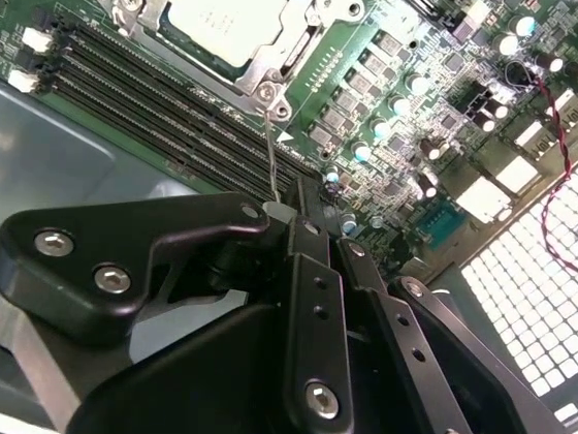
closest to lens, the point at (130, 398) or the point at (244, 111): The point at (130, 398)
distance from camera to the point at (552, 74): 20 cm
range to the point at (188, 212): 10 cm
the point at (130, 317) or the point at (219, 39) farther away: The point at (219, 39)
